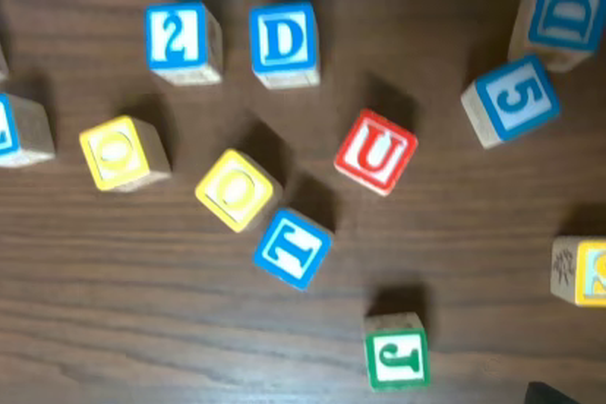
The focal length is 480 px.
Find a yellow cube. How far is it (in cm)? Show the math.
Position in the image: (123, 148)
Endpoints: (90, 167), (160, 141)
Size in the image = √((160 − 90)² + (167 − 141)²) = 75 px
True size ≈ 3.8 cm
Distance = focal length × true size ÷ size in the image = 480 × 3.8 ÷ 75 = 24.3 cm
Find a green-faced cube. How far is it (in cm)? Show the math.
Position in the image: (395, 335)
Endpoints: (366, 354), (428, 348)
Size in the image = √((428 − 366)² + (354 − 348)²) = 62 px
True size ≈ 3.1 cm
Distance = focal length × true size ÷ size in the image = 480 × 3.1 ÷ 62 = 24.0 cm
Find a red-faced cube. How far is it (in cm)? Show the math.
Position in the image: (379, 145)
Endpoints: (359, 182), (393, 123)
Size in the image = √((393 − 359)² + (182 − 123)²) = 68 px
True size ≈ 3.2 cm
Distance = focal length × true size ÷ size in the image = 480 × 3.2 ÷ 68 = 22.6 cm
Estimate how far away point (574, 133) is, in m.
0.240
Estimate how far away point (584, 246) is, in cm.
21.8
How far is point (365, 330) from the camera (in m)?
0.242
